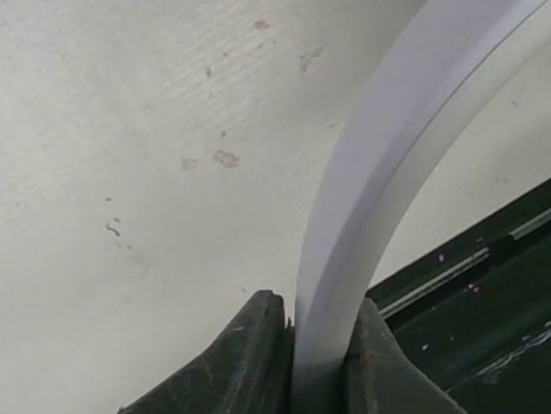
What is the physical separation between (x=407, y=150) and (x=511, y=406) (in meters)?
0.399

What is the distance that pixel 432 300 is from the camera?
40.1 cm

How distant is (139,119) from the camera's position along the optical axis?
12.79 inches

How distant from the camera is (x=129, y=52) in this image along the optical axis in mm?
311

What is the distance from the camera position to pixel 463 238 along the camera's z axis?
0.385 meters

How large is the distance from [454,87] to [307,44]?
23.8cm

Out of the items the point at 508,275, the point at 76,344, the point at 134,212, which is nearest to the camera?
the point at 134,212

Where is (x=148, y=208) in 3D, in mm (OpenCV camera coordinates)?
(-58, 1, 346)

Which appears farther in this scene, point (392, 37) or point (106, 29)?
point (392, 37)

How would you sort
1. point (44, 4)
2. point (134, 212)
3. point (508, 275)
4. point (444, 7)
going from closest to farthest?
1. point (444, 7)
2. point (44, 4)
3. point (134, 212)
4. point (508, 275)

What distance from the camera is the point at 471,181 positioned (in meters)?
0.369

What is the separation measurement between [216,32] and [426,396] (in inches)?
9.79

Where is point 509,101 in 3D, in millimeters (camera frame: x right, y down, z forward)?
(117, -52, 351)

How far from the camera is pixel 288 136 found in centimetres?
34.1

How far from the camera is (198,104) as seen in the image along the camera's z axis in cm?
32.7

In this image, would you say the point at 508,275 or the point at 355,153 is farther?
the point at 508,275

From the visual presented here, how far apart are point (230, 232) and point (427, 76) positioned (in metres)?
0.270

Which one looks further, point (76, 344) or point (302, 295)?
point (76, 344)

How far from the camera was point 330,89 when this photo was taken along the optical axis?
33.3 centimetres

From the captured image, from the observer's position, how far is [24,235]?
341 millimetres

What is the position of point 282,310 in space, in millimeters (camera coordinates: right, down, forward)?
(2, 19, 131)

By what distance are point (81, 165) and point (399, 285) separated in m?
0.177

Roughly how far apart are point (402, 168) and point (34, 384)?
33.2cm
